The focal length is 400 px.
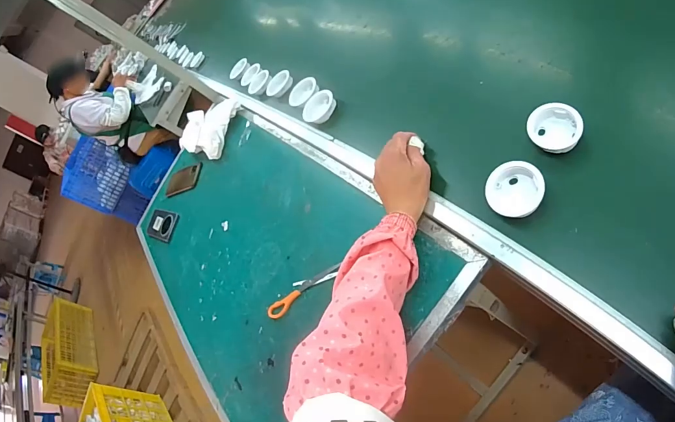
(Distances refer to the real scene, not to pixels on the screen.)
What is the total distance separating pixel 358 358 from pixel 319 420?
0.084 m

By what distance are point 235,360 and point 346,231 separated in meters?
0.312

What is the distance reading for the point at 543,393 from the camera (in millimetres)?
903

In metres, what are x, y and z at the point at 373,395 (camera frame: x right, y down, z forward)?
(0.030, 0.159, 0.318)

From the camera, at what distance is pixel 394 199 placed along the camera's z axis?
0.512 meters

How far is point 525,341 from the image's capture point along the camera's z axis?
3.099ft

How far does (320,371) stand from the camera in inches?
12.65

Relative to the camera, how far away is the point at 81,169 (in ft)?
7.231

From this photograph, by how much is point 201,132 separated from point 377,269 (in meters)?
0.716

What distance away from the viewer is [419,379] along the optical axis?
41.63 inches

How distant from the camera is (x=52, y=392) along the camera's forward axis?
2.604m

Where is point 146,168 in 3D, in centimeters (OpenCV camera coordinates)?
(-104.5, -26.0, 200.7)

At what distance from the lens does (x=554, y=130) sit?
0.448 metres

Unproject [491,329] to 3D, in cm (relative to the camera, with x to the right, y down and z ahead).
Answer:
(43.9, 33.1, 103.8)

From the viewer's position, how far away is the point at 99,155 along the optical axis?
2.364 meters
